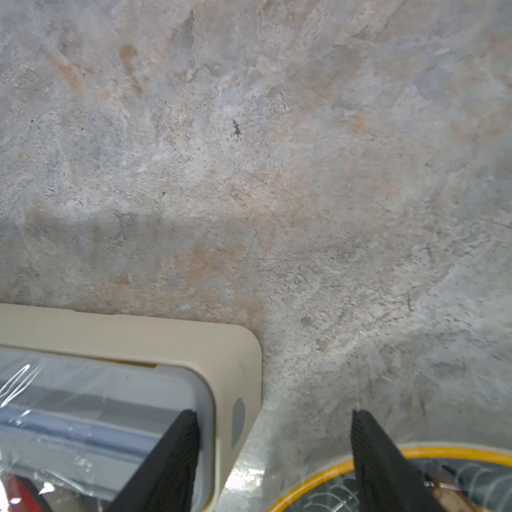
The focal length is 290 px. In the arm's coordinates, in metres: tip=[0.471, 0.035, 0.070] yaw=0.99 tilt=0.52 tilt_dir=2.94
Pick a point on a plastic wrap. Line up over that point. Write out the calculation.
Plastic wrap: pixel (9, 426)
Spot straight below the gripper: (307, 364)
Offset right in the picture: about -0.109 m
Offset up in the picture: about -0.011 m
Picture right, in the arm's axes = (cos(yaw), sin(yaw)) = (cos(0.99), sin(0.99)) = (0.549, 0.836)
Picture up, in the arm's axes = (-sin(yaw), cos(yaw)) = (-0.836, 0.549)
Move = offset right * picture right + offset up * picture up = -0.109 * (0.549, 0.836) + (-0.011) * (-0.836, 0.549) = (-0.051, -0.097) m
Target = tip + move = (0.471, 0.035) + (-0.051, -0.097) = (0.420, -0.062) m
Distance to move = sqrt((-0.051)^2 + (-0.097)^2) = 0.110 m
Already lined up (within 0.02 m)? 0.110 >= 0.02, so no
